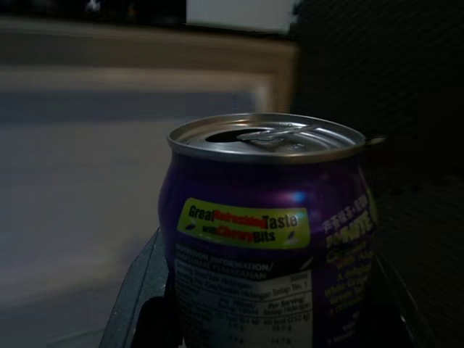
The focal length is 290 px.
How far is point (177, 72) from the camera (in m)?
0.280
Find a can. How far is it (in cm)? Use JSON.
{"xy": [266, 209], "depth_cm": 5.8}
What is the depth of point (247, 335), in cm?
6.2
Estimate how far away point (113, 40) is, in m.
0.244
